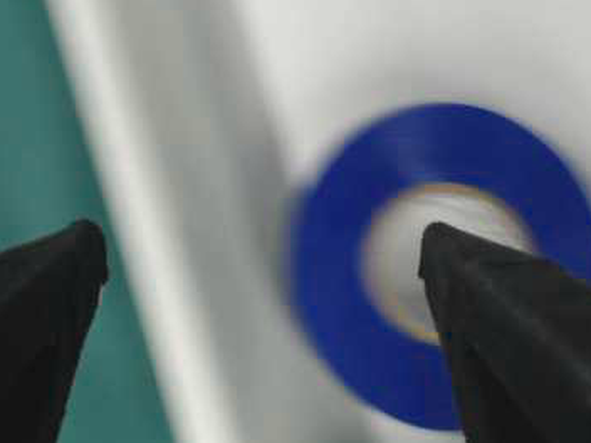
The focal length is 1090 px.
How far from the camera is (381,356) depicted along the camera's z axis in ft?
0.805

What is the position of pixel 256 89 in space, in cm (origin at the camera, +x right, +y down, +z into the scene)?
(-1.0, -3.3, 27.2)

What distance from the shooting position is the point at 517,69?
27.6 centimetres

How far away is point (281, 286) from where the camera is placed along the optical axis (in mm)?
265

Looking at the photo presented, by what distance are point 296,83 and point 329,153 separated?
1.16 inches

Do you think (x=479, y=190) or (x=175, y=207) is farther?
(x=479, y=190)

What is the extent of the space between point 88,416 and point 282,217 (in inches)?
2.65

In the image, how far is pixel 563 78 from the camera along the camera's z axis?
0.908ft

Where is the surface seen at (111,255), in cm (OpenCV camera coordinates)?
(-4.5, 0.8, 26.7)

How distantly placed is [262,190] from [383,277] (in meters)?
0.039

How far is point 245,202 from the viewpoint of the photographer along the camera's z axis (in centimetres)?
26.7

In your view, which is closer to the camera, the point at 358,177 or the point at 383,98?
the point at 358,177

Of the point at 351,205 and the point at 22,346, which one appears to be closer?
the point at 22,346

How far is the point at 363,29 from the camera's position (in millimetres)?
276

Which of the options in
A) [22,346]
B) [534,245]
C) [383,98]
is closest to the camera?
[22,346]

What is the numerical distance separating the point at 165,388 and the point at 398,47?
0.337 feet

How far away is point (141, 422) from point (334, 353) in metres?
0.052

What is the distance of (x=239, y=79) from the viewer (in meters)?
0.272

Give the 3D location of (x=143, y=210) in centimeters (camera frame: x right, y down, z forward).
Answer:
(-3.1, -0.2, 22.5)

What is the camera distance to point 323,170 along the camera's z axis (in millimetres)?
251

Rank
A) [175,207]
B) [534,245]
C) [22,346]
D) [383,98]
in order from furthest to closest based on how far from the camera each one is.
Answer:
1. [383,98]
2. [534,245]
3. [175,207]
4. [22,346]

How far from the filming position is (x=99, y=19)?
228 mm
